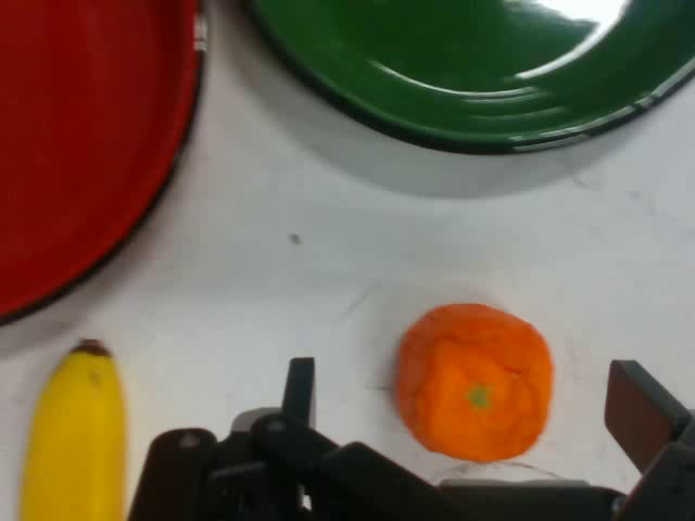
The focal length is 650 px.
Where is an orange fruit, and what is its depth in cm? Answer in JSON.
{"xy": [475, 381], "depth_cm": 23.7}
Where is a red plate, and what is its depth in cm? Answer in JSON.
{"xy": [75, 141], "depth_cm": 28.9}
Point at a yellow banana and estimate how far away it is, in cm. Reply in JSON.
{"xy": [74, 433], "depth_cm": 25.5}
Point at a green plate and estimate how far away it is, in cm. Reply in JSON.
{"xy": [478, 75], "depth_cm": 28.4}
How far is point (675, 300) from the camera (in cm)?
28.2
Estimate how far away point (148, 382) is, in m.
0.287
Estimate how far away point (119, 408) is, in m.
0.267
